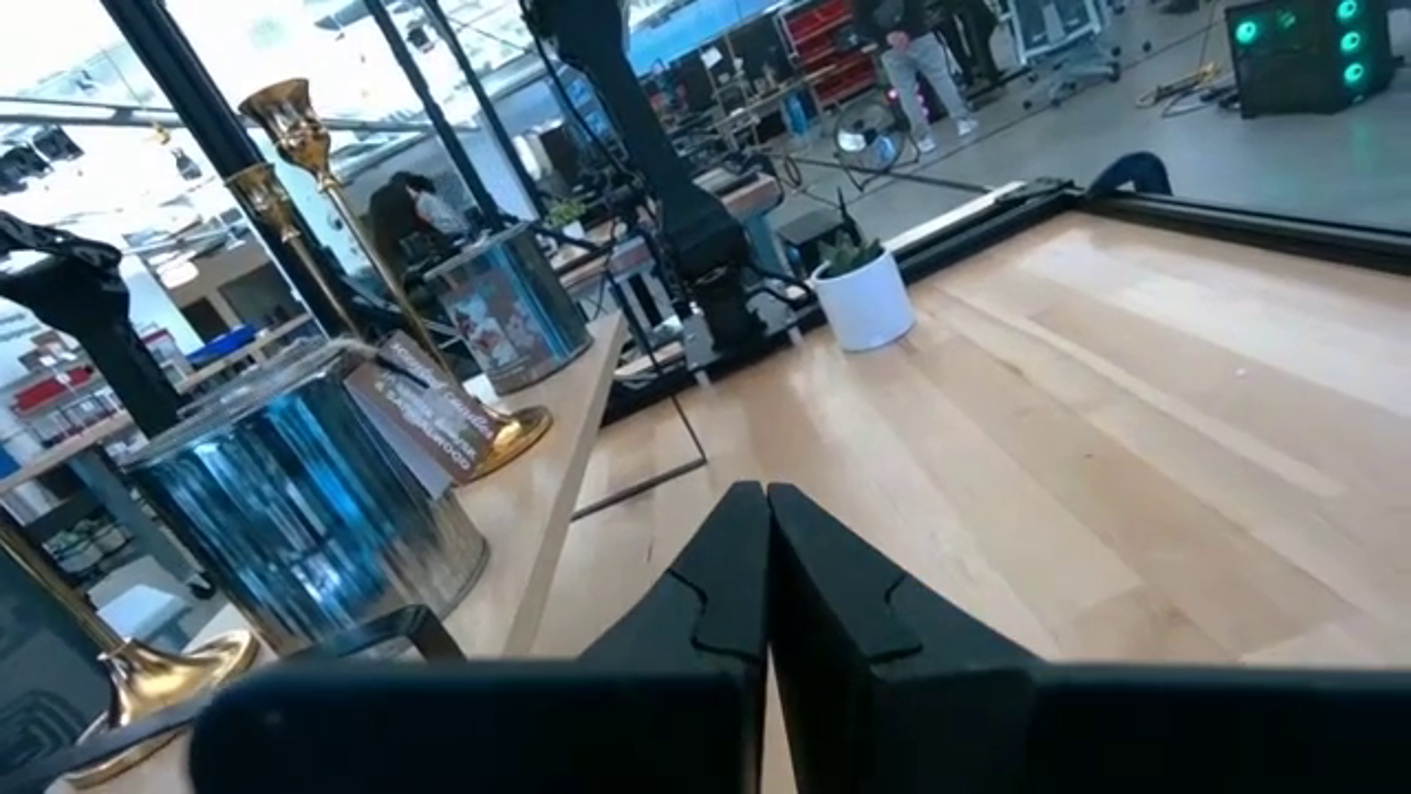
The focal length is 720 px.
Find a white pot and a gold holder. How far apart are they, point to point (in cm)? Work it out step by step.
White pot: at (865, 298), depth: about 63.2 cm
Gold holder: at (159, 680), depth: about 25.7 cm
Offset in the image plane: about 38.8 cm
Depth offset = 63.2 - 25.7 = 37.5 cm
Total distance = sqrt(offset in the image plane^2 + depth offset^2) = sqrt(38.8^2 + 37.5^2) = 54.0 cm
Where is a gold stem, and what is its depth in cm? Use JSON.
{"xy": [67, 594], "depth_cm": 25.9}
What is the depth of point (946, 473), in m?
0.434
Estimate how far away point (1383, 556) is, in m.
0.267
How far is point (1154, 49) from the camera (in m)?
4.763
